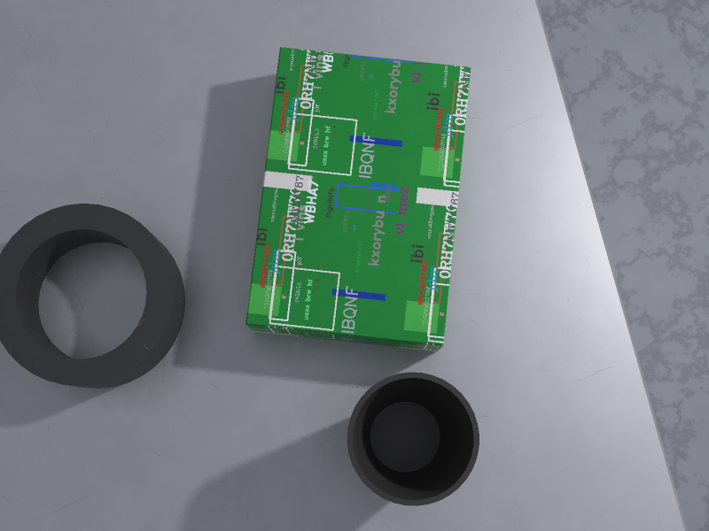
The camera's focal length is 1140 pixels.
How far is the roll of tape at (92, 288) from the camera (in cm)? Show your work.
Physical span ≈ 10.7 cm
Opposite edges: (92, 204), (92, 388)
Span in pixels = 388 - 204 = 184 px
Depth = focal length · physical span / span in pixels = 1140 · 10.7 / 184 = 66.3 cm
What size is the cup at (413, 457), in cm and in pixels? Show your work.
Physical span ≈ 6.9 cm
Opposite edges: (413, 373), (413, 505)
Span in pixels = 505 - 373 = 132 px
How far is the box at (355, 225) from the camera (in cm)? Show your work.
Physical span ≈ 17.0 cm
Opposite edges: (343, 340), (374, 57)
Span in pixels = √((374 - 343)² + (340 - 57)²) = 285 px
Depth = focal length · physical span / span in pixels = 1140 · 17.0 / 285 = 68.0 cm
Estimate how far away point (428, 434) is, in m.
0.69
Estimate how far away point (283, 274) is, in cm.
65.9
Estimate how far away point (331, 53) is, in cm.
67.7
